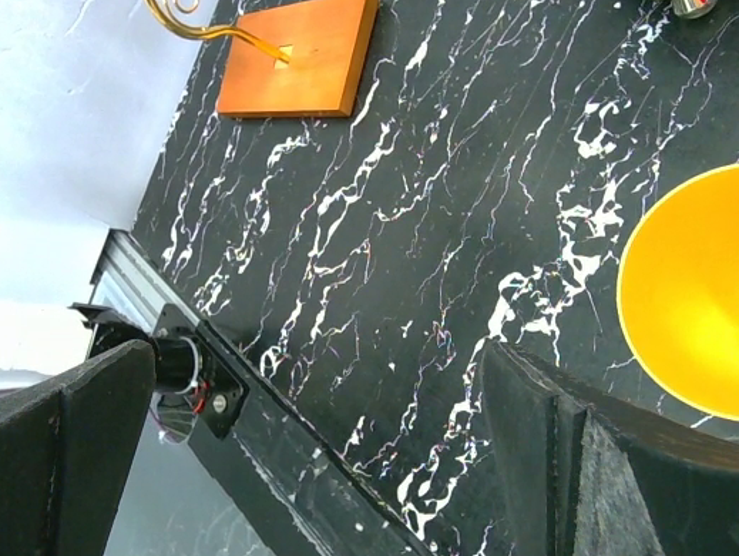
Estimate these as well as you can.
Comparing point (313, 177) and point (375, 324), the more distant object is point (313, 177).
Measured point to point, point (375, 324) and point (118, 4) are 21 inches apart.
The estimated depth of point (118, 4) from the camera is 27 inches.
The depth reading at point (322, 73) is 22 inches.
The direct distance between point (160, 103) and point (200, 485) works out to 20 inches.
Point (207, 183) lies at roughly 27 inches from the camera.
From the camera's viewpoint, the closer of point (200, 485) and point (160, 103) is point (200, 485).
